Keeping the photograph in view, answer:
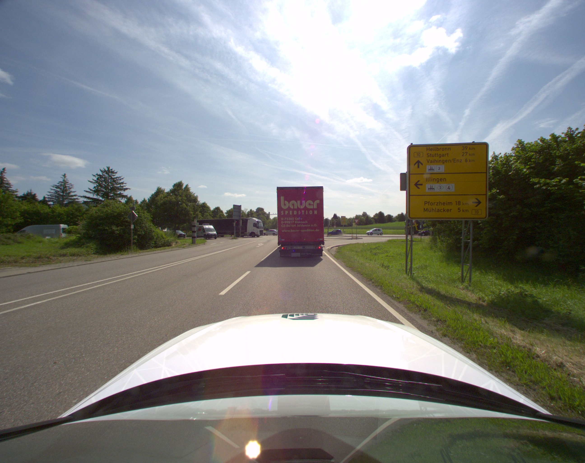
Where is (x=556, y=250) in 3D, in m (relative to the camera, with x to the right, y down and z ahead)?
(8.05, 0.61, 6.79)

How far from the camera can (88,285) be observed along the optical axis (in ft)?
20.7

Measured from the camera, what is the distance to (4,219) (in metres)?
25.2

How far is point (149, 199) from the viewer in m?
38.4

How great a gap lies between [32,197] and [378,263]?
74198 mm

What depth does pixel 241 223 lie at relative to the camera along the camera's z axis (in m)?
43.8

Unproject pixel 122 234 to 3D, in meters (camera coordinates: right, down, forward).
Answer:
(-15.36, 0.39, 19.34)

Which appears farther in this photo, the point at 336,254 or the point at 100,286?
the point at 336,254

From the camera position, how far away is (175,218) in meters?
36.0

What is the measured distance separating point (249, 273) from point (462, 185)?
7841mm

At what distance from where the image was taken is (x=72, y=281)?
686 cm

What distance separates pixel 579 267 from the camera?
262 inches

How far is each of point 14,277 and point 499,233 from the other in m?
17.5

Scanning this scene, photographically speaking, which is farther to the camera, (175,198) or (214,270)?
(175,198)

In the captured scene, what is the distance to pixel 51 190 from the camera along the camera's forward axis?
51.1m

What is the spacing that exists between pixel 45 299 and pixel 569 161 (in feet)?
48.9

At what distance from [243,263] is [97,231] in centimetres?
1747

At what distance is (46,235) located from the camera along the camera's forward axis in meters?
31.0

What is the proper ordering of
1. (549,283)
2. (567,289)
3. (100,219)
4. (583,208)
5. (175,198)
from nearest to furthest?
1. (567,289)
2. (549,283)
3. (583,208)
4. (100,219)
5. (175,198)

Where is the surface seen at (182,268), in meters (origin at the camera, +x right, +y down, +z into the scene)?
(-4.89, 1.59, 9.37)

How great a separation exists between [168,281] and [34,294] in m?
2.88

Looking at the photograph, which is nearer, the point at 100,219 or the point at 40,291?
the point at 40,291

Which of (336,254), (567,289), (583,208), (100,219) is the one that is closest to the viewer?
(567,289)
